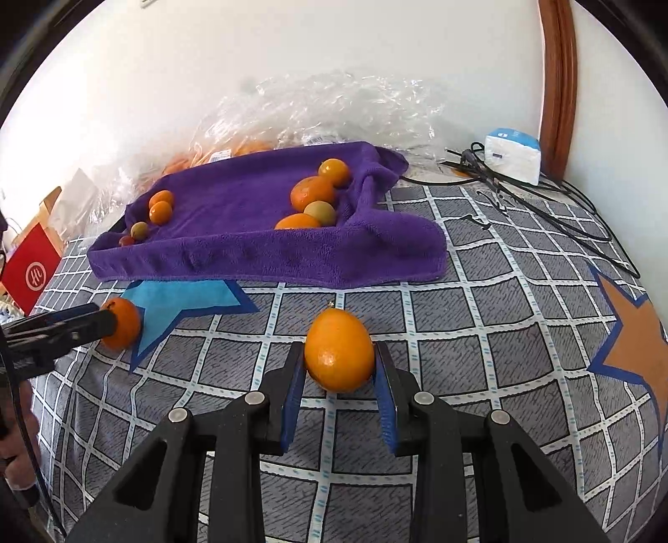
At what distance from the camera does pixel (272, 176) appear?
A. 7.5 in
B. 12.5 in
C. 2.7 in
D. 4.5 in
B

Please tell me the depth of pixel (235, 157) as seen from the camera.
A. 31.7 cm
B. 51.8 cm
A

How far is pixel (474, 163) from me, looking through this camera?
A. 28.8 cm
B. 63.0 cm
A

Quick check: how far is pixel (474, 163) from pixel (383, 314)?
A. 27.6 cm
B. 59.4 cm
A

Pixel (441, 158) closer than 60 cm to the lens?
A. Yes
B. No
A

